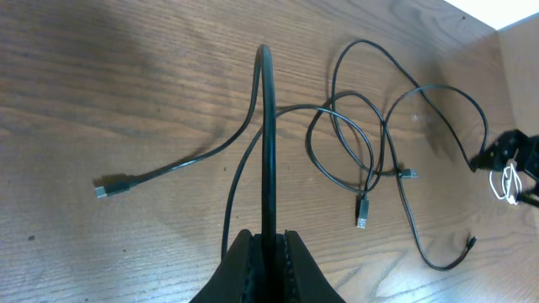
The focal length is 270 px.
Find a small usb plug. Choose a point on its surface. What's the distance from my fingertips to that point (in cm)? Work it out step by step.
Where the fingertips would meet: pixel (268, 248), depth ~ 9.5 cm
Small usb plug: pixel (362, 202), depth ~ 39.2 cm
Forward = object depth - fingertip depth = 39.2 - 9.5 = 29.7 cm
Right of the fingertips ~ 13.2 cm
Down from the fingertips ~ 3.9 cm
Total distance = sqrt(forward**2 + right**2 + down**2) = sqrt(29.7**2 + 13.2**2 + 3.9**2) = 32.7 cm
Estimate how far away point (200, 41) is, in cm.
30.2
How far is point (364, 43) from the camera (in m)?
0.46
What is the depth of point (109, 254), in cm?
22.8
